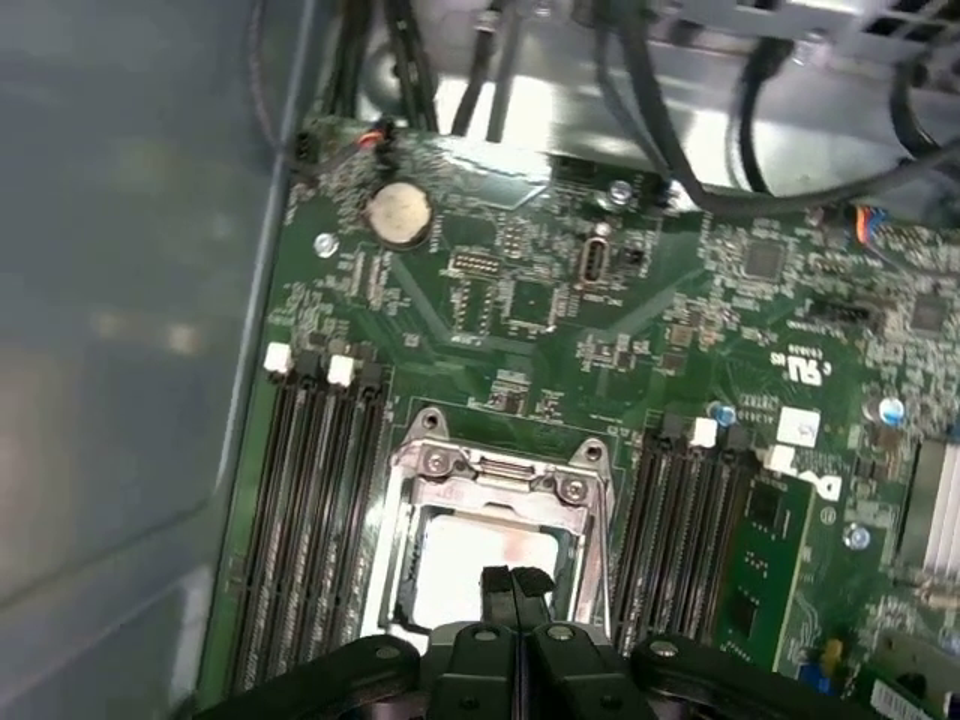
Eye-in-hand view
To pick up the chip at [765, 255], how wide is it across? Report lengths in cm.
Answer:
1.2 centimetres
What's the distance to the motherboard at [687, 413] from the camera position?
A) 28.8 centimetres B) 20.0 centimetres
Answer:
B
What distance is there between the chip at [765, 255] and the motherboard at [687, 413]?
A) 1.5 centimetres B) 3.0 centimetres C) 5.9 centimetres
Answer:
C
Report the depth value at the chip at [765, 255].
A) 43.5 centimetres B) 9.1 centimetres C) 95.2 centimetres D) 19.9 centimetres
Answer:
D
